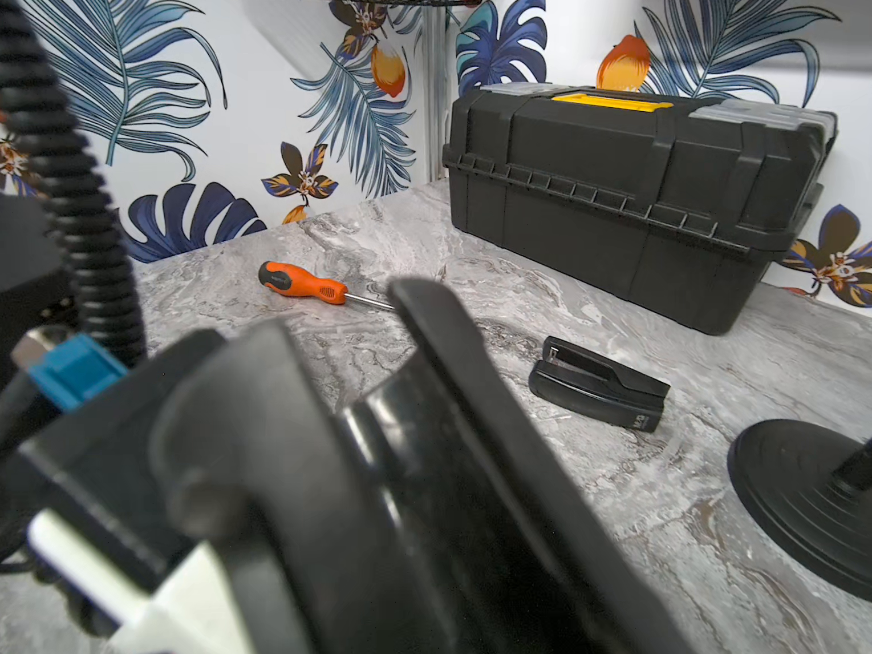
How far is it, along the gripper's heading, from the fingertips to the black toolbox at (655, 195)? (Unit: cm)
32.4 cm in the pointing direction.

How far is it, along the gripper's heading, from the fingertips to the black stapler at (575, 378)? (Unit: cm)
19.8 cm in the pointing direction.

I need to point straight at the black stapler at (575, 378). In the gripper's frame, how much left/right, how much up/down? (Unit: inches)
It's 4.0 in right and 3.7 in down.

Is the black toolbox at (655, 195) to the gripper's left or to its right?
For the black toolbox at (655, 195), it's right.

